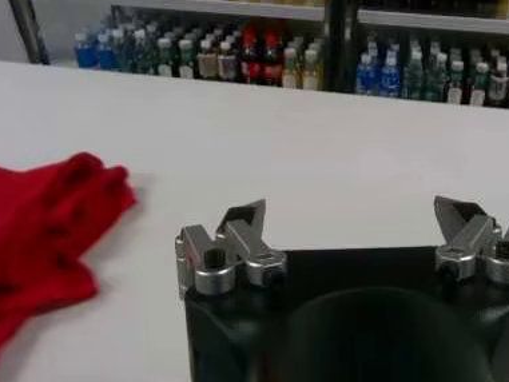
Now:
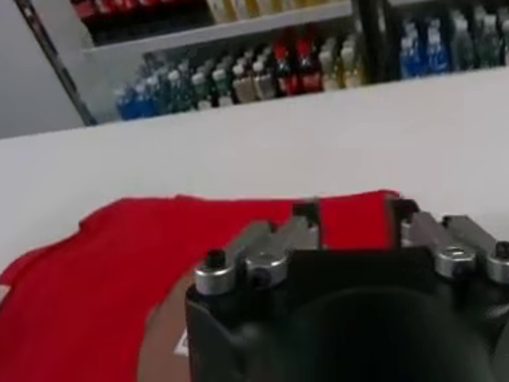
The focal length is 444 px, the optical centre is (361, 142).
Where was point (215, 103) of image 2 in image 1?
[176, 71]
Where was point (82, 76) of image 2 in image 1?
[44, 12]
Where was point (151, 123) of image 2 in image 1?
[128, 78]
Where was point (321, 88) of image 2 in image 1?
[280, 81]
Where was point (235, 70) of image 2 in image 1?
[203, 44]
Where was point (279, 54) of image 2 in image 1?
[248, 39]
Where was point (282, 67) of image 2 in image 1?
[248, 52]
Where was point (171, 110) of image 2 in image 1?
[130, 67]
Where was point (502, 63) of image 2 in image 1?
[445, 97]
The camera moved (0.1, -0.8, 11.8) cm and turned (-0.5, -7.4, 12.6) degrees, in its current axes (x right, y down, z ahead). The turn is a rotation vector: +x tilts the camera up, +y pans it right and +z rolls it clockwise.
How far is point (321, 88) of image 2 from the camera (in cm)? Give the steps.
In image 1: (280, 81)
Lens distortion: small
Corrected for the turn = (280, 81) rotated by (0.5, 7.4, -12.6) degrees = (326, 91)
Shift in x = 326 − 321 = 5 px, too small to triangulate
Depth ≈ 142.3 cm
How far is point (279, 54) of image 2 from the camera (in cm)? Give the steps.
In image 1: (248, 39)
Lens distortion: small
Corrected for the turn = (248, 39) rotated by (0.5, 7.4, -12.6) degrees = (287, 58)
Shift in x = 287 − 279 = 8 px, too small to triangulate
Depth ≈ 139.9 cm
